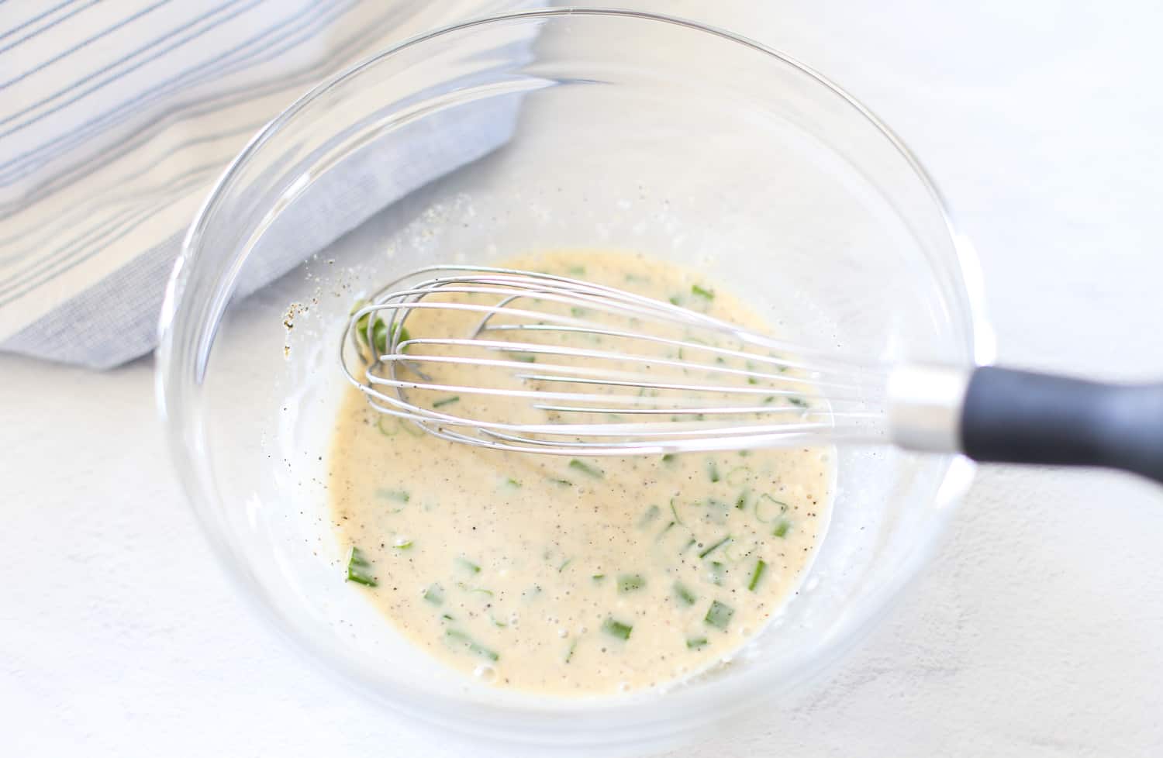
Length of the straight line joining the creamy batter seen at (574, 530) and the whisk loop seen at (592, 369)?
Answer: ~1.6 inches
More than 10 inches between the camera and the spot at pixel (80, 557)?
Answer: yes
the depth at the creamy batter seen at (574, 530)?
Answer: ~17.6 inches
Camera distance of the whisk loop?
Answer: ~17.8 inches
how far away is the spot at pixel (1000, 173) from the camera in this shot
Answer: ~19.5 inches
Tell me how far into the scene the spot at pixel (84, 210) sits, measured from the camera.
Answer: ~18.8 inches
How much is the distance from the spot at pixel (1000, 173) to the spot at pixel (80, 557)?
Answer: ~10.6 inches
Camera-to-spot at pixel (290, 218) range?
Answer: ~18.1 inches
